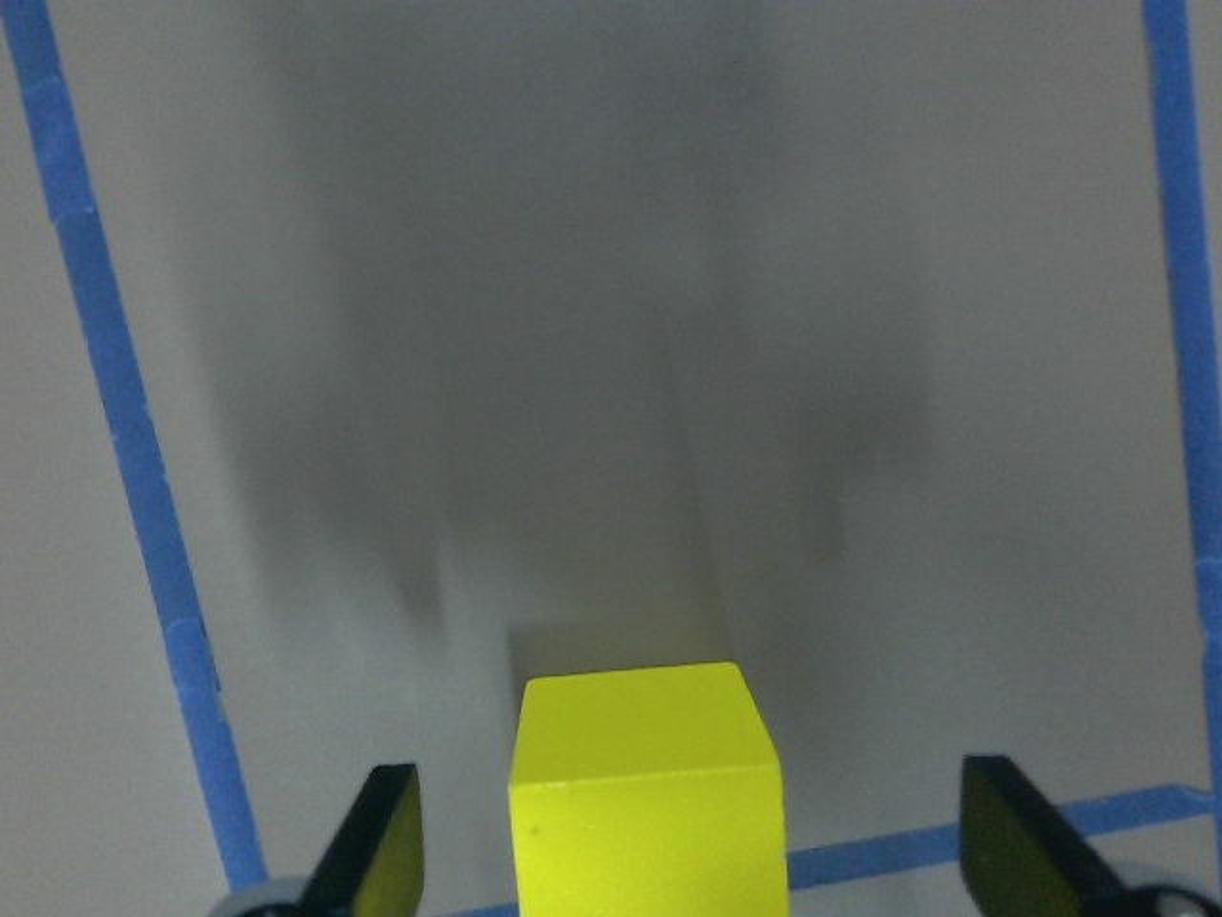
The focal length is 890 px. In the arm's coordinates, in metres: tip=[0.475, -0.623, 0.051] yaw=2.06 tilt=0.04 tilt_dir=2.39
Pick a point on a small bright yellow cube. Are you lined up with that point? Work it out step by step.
Small bright yellow cube: at (652, 795)
Going straight down, the gripper lands at: (684, 779)
Error right in the picture: about -0.007 m
Error up in the picture: about -0.002 m
Picture right, in the arm's axes = (cos(yaw), sin(yaw)) = (cos(2.06), sin(2.06)) = (-0.470, 0.883)
Picture up, in the arm's axes = (-sin(yaw), cos(yaw)) = (-0.883, -0.470)
Move = error right * picture right + error up * picture up = -0.007 * (-0.470, 0.883) + (-0.002) * (-0.883, -0.470) = (0.005, -0.005) m
Goal = tip + move = (0.475, -0.623) + (0.005, -0.005) = (0.480, -0.628) m
Distance to move = sqrt(0.005^2 + (-0.005)^2) = 0.007 m
Lined up (within 0.02 m)? 0.007 < 0.02, so yes
